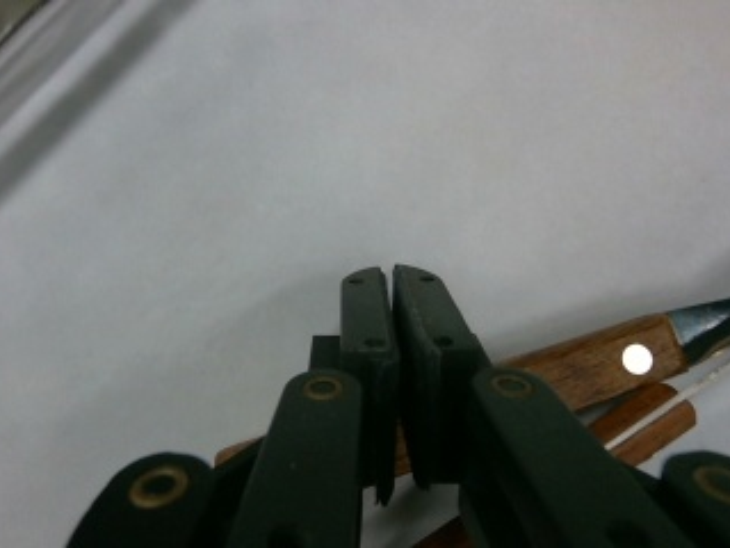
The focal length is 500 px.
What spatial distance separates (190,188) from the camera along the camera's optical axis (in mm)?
112

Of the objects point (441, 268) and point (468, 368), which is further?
point (441, 268)

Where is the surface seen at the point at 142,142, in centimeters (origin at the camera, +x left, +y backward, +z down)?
(5.2, -11.3, -3.1)

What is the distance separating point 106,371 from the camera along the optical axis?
4.16 inches

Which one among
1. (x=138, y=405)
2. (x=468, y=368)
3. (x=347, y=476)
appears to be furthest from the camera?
(x=138, y=405)

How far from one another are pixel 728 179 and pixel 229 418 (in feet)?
0.425

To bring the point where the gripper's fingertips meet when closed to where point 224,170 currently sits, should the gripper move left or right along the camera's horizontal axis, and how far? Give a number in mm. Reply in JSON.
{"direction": "left", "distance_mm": 38}

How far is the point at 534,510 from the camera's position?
0.168ft

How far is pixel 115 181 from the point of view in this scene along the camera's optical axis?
111 millimetres

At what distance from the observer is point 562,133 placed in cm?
12.0

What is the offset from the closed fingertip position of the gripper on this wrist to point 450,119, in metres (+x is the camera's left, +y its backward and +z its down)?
(-0.015, -0.005, -0.044)

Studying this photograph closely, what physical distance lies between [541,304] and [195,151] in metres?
0.087

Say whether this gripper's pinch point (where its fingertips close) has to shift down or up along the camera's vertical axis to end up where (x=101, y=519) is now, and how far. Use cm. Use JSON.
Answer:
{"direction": "down", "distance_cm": 1.7}

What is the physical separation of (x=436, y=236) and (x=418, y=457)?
5.3 centimetres

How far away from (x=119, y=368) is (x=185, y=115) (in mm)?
60

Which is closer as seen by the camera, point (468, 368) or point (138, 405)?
point (468, 368)

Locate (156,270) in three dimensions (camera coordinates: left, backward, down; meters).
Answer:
(0.047, -0.109, -0.001)

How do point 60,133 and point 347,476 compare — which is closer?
point 347,476

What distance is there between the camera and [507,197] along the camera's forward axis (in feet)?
0.383

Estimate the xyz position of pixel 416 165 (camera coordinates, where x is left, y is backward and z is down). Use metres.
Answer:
(-0.012, -0.117, -0.025)

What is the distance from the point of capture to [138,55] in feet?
0.380

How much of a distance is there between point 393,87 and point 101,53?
7.0 cm

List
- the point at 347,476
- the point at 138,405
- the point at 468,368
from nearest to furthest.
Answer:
1. the point at 347,476
2. the point at 468,368
3. the point at 138,405

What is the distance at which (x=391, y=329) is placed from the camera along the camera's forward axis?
0.078 m

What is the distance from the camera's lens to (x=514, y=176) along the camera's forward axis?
4.63 inches

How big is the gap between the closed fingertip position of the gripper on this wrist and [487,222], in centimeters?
3.0
